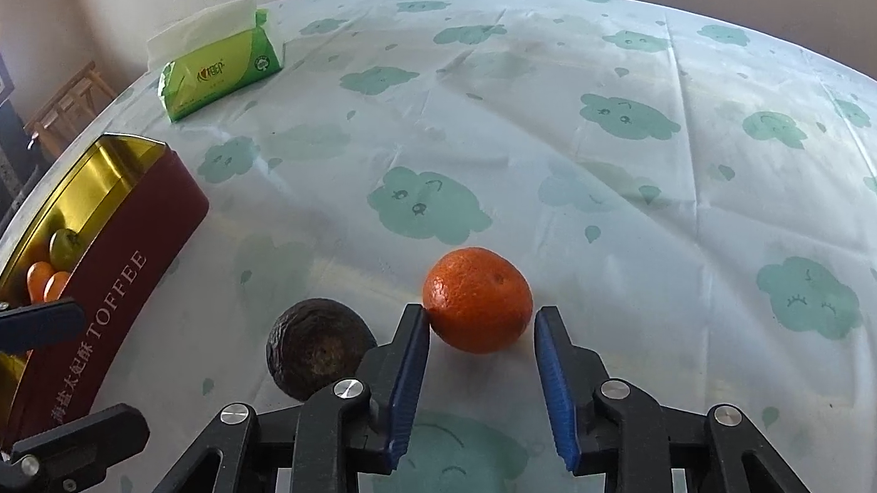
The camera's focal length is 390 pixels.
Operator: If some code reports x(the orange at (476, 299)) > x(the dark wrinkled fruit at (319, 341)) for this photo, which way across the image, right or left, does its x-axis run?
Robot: Right
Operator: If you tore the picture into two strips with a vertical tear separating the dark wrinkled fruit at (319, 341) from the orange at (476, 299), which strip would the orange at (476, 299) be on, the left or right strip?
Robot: Right
